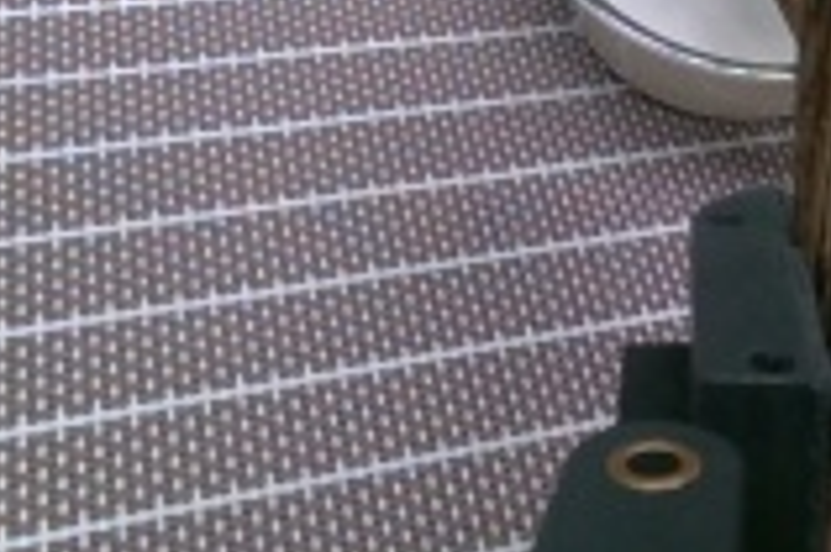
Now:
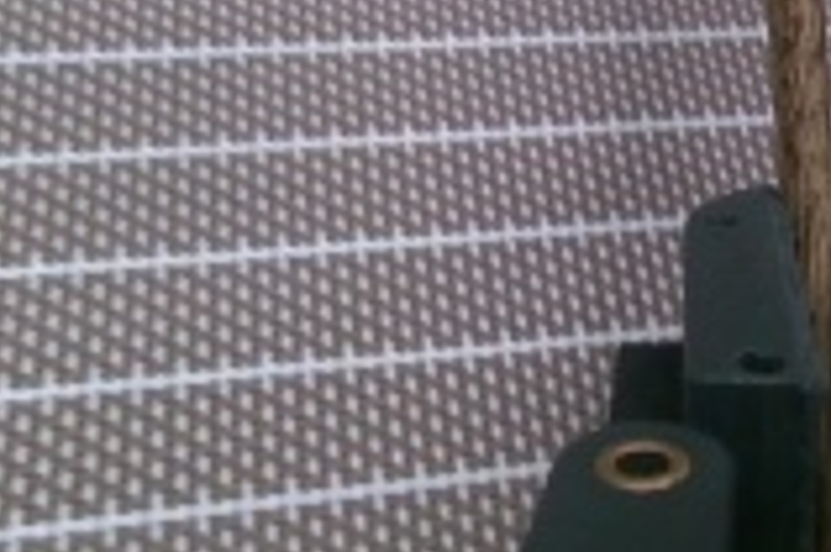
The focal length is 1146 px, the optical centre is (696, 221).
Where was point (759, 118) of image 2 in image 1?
[574, 329]
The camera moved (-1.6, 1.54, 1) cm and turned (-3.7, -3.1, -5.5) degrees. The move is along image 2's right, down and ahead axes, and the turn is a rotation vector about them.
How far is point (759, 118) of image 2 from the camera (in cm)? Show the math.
Match in image 1: (574, 329)
Lens distortion: small
Without the rotation = (574, 329) rotated by (3.7, 3.1, 5.5) degrees = (631, 245)
Shift in x = 631 - 759 = -128 px
Pixels from centre = 631 - 696 = -65 px
Depth = (focal length × move right - pixels from centre × move ahead) / shift = (1146 × (-1.6) - (-65) × 1) / (-128) = (-1833.6 - (-65)) / (-128) = -1768.6 / (-128) = 13.8 cm
